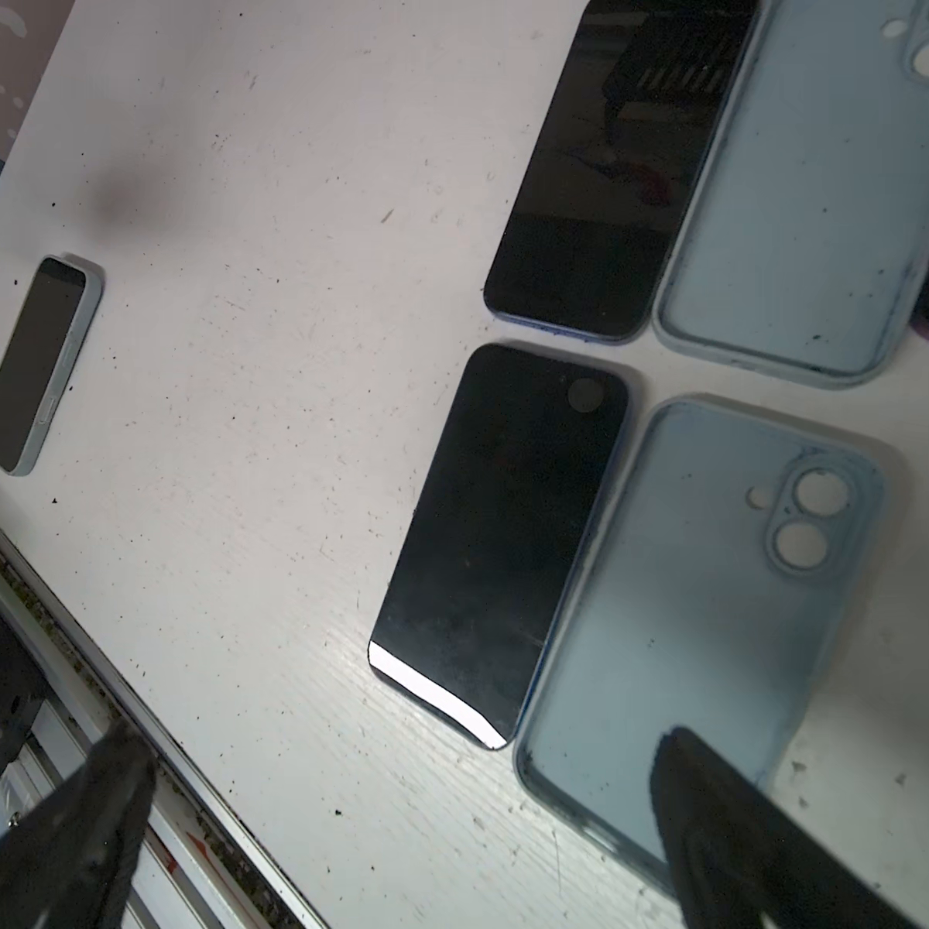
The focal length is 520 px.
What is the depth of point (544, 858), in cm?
19.5
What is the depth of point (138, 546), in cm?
31.7
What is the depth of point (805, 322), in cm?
18.5
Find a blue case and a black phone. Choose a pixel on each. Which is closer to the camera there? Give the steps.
Blue case: at (699, 627), depth ≈ 18.4 cm
Black phone: at (534, 427), depth ≈ 21.5 cm
Depths: 18.4 < 21.5
Answer: blue case
